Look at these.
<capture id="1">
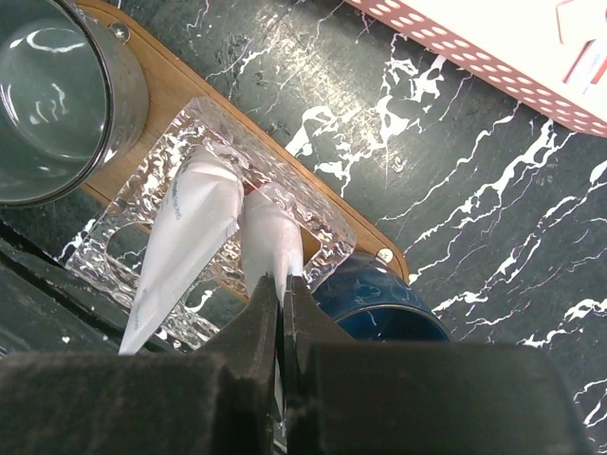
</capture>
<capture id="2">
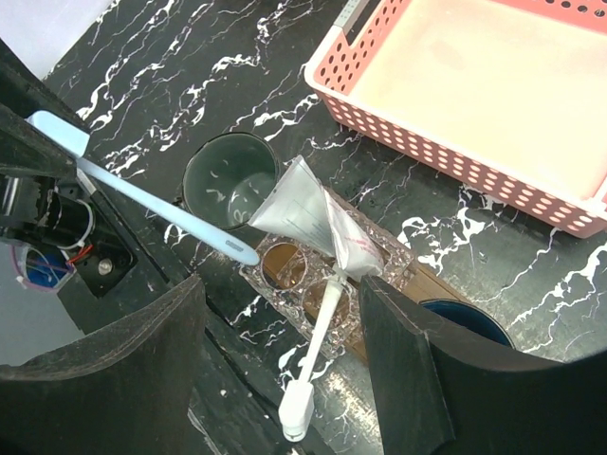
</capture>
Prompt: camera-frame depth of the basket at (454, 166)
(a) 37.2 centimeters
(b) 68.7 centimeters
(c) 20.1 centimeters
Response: a

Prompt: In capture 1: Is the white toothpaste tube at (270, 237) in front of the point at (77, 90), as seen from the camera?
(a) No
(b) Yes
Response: b

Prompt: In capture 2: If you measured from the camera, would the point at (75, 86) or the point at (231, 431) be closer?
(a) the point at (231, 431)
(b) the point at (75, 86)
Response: a

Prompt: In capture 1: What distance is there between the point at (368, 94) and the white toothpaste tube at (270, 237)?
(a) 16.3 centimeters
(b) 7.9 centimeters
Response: a

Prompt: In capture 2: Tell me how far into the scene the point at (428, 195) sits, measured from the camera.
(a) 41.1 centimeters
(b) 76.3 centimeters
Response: a

